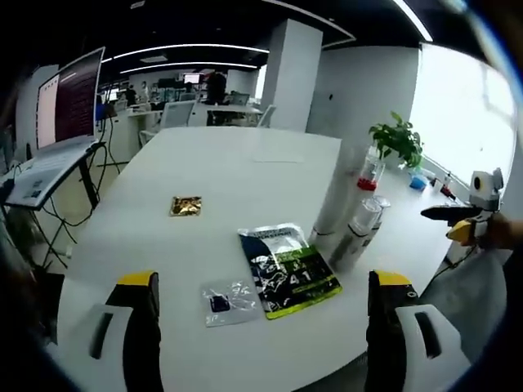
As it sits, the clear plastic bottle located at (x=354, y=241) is 0.119 m tall.
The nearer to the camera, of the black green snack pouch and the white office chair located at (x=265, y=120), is the black green snack pouch.
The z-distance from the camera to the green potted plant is 0.730 m.
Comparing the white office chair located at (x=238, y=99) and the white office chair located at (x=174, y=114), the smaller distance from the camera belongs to the white office chair located at (x=174, y=114).
